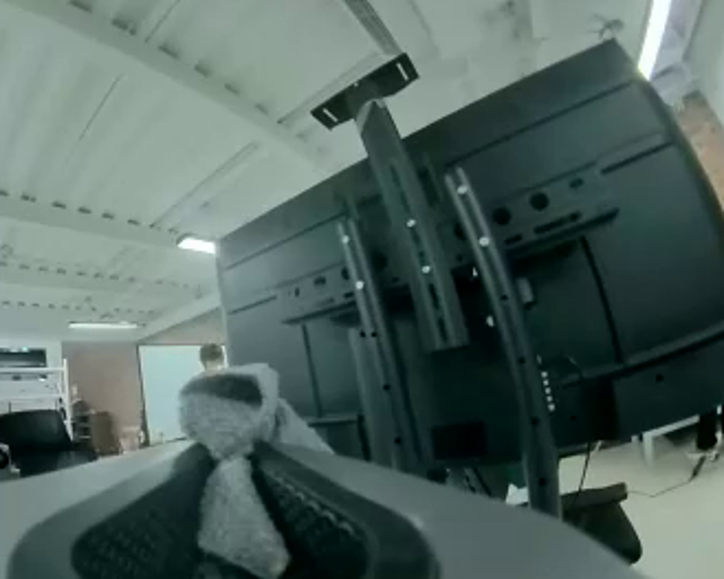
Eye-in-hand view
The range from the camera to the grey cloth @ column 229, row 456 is 3.5 inches.
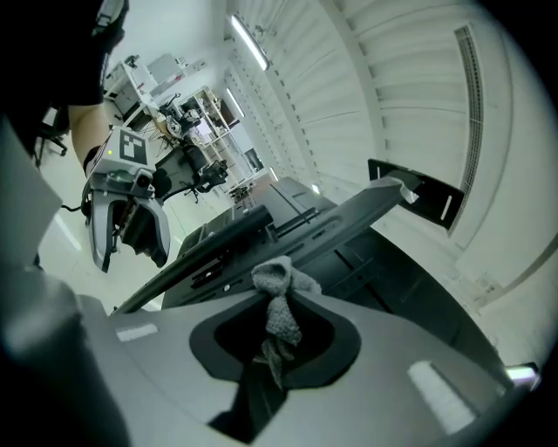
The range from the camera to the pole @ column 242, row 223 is 10.6 inches.
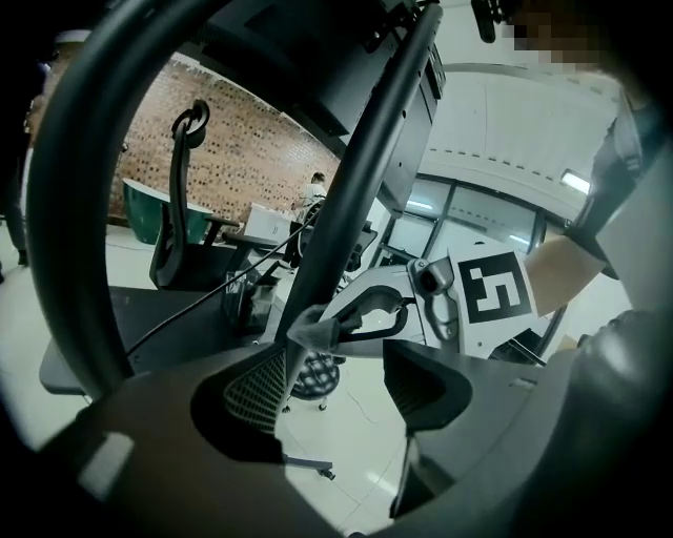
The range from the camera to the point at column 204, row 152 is 65.3 inches.
